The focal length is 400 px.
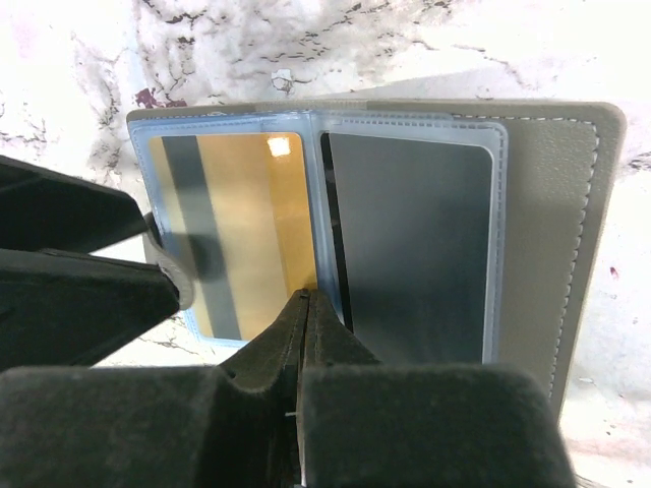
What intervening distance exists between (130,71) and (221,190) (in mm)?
62

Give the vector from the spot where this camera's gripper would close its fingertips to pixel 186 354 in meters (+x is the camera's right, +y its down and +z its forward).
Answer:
(-0.072, 0.040, 0.070)

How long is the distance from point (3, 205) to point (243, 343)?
0.313 feet

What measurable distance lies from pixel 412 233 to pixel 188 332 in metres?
0.145

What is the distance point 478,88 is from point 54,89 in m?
0.175

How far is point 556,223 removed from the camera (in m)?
0.096

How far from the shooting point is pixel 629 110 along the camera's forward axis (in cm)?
9.1

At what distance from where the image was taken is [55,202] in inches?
4.90

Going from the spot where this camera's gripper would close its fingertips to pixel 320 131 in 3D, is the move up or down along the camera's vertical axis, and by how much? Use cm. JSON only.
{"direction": "up", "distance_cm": 5.3}

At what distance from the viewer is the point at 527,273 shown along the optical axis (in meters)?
0.103

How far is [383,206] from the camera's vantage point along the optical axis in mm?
115

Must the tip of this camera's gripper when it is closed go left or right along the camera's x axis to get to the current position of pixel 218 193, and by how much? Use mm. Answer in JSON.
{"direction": "left", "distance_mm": 32}

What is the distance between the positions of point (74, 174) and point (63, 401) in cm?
19.5

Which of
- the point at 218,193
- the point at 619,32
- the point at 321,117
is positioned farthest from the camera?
the point at 218,193

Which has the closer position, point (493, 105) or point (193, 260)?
point (493, 105)

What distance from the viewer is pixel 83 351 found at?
0.094 meters

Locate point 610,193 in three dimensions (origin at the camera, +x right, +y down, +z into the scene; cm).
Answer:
(6.6, -1.3, 9.3)

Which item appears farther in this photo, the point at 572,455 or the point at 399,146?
the point at 572,455

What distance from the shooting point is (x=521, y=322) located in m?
0.110

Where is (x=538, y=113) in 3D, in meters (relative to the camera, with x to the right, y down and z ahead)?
(0.051, -0.032, 0.096)

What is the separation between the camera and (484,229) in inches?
4.06

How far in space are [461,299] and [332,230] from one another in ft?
0.147

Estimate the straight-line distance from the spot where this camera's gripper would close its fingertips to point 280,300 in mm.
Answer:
13

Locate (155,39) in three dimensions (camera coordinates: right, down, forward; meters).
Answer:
(-0.061, -0.073, 0.138)

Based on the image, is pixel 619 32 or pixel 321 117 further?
pixel 321 117

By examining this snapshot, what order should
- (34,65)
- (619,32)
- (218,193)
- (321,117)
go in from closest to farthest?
(619,32) → (321,117) → (218,193) → (34,65)

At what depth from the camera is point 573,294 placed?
4.04 inches
